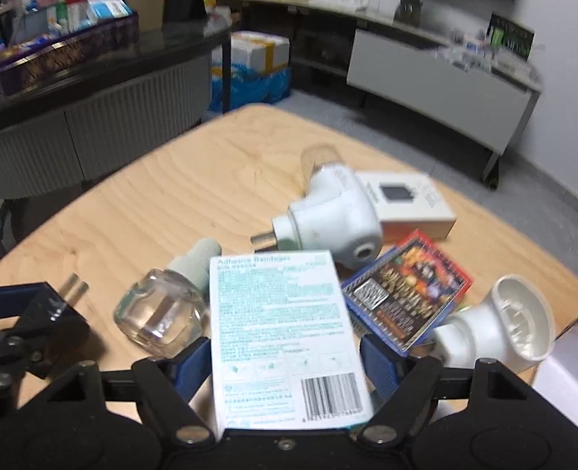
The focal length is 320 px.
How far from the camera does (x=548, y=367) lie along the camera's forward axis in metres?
0.161

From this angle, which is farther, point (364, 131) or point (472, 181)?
point (364, 131)

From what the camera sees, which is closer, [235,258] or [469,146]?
[235,258]

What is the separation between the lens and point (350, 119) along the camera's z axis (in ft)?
3.995

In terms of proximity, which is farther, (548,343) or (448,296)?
(448,296)

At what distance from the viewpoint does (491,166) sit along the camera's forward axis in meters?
1.012

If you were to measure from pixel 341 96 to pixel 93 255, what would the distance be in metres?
1.400

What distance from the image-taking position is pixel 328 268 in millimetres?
169

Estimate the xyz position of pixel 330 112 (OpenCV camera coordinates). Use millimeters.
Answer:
(169, -502, 1238)

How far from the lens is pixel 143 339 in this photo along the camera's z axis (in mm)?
144

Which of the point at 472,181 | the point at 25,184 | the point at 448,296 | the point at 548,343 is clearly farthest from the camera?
the point at 472,181

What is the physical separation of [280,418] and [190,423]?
68 millimetres

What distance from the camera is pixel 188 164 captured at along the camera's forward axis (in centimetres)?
27.8

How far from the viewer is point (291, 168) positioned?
28.3 centimetres

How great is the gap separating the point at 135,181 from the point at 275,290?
0.179 meters

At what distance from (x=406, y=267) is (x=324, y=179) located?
0.075 meters

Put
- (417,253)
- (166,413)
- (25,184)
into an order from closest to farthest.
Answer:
1. (166,413)
2. (417,253)
3. (25,184)

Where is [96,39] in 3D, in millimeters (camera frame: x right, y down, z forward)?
(-277, -295, 341)

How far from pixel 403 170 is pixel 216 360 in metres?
0.246

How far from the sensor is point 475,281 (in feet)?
0.692

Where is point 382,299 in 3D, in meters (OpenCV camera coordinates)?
(0.053, 0.036, 0.173)

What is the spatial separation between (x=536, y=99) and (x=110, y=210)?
1.254m

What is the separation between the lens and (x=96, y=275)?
186 millimetres
